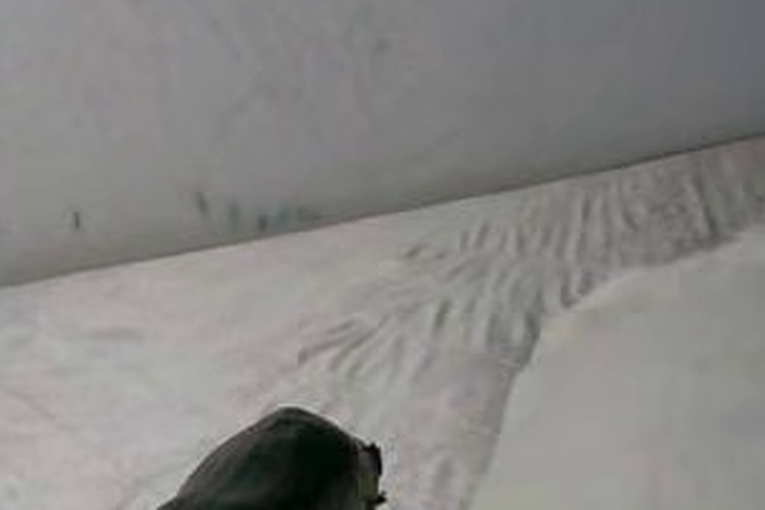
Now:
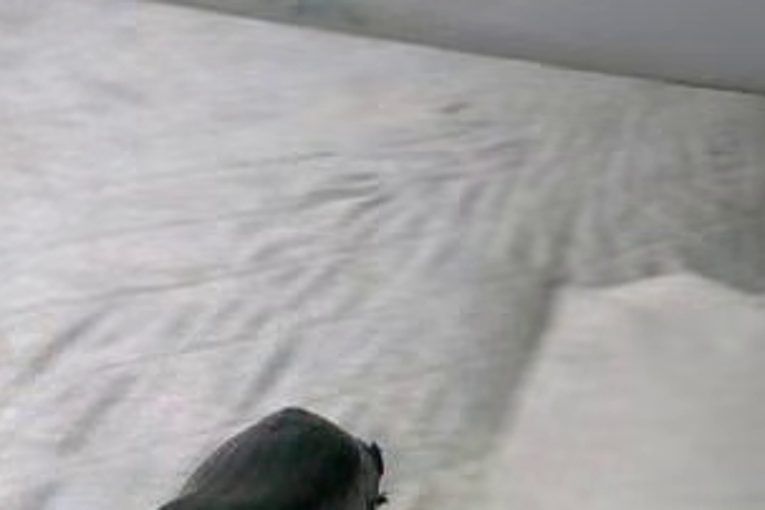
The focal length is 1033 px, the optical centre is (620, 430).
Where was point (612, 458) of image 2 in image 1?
[576, 404]
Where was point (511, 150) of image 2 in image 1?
[472, 265]
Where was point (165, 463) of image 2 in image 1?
out of view
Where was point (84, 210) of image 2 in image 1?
[101, 430]
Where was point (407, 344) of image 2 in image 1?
[410, 438]
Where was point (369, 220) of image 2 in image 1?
[356, 357]
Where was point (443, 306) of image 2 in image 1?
[436, 400]
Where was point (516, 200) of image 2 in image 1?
[485, 300]
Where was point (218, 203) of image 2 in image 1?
[218, 387]
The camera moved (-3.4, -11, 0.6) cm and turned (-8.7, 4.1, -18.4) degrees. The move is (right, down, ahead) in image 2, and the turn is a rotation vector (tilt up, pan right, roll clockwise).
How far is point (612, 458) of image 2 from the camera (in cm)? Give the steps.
Same point in image 1: (576, 404)
Lens distortion: small
Corrected for the turn = (576, 404) rotated by (8.7, -4.1, 18.4) degrees = (537, 222)
Parallax in y = 222 - 458 = -236 px
Pixels from centre = 222 - 430 = -208 px
Depth = (focal length × move down - pixels from centre × move ahead) / parallax = (1033 × (-11) - (-208) × 0.6) / (-236) = (-11363 - (-124.8)) / (-236) = -11238.2 / (-236) = 47.6 cm
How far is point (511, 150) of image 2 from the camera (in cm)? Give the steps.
Same point in image 1: (472, 265)
Lens distortion: small
Corrected for the turn = (472, 265) rotated by (8.7, -4.1, 18.4) degrees = (478, 45)
Parallax in y = 45 - 150 = -105 px
Pixels from centre = 45 - 430 = -385 px
Depth = (focal length × move down - pixels from centre × move ahead) / parallax = (1033 × (-11) - (-385) × 0.6) / (-105) = (-11363 - (-231)) / (-105) = -11132 / (-105) = 106.0 cm
